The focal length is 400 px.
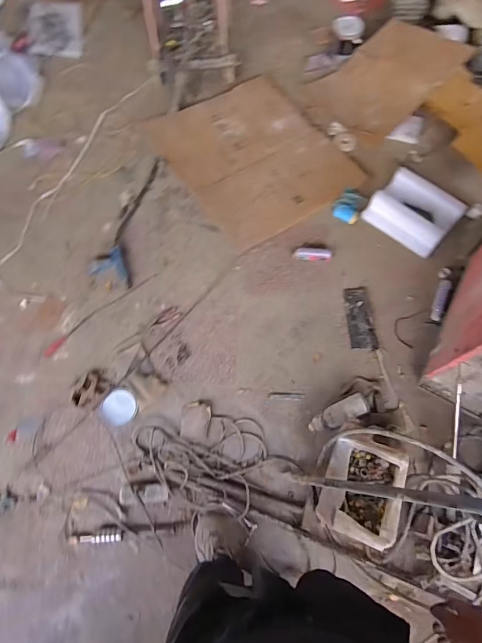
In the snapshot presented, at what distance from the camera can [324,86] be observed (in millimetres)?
2155

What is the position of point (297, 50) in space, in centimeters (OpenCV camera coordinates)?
(33.2, -159.0, 239.1)

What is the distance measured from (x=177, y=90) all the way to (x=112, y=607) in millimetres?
2334

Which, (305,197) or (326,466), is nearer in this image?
(326,466)

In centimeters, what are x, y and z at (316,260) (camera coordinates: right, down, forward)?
(33.0, -26.6, 176.8)

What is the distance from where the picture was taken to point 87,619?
1.283 metres

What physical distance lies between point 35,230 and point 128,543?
141.7 cm

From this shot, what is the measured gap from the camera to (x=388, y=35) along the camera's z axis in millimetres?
2011

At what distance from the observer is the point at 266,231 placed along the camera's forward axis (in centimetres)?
181.6

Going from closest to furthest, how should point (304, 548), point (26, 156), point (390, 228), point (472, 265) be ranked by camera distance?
1. point (304, 548)
2. point (472, 265)
3. point (390, 228)
4. point (26, 156)

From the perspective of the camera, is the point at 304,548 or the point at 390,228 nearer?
the point at 304,548

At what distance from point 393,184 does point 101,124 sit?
4.801 ft

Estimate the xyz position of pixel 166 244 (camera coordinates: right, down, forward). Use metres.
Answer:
(-0.340, -0.351, 1.819)

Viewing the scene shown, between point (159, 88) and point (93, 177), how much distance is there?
24.12 inches

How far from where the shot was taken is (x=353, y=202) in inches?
73.41

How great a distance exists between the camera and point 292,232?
180.5 cm

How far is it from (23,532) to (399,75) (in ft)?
8.371

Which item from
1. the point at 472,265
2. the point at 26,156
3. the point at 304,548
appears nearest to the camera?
the point at 304,548

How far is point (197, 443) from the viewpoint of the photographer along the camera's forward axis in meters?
1.482

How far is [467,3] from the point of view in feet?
6.931

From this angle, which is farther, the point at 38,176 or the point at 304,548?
the point at 38,176

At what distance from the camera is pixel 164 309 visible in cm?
169.8

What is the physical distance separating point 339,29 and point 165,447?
235.7cm
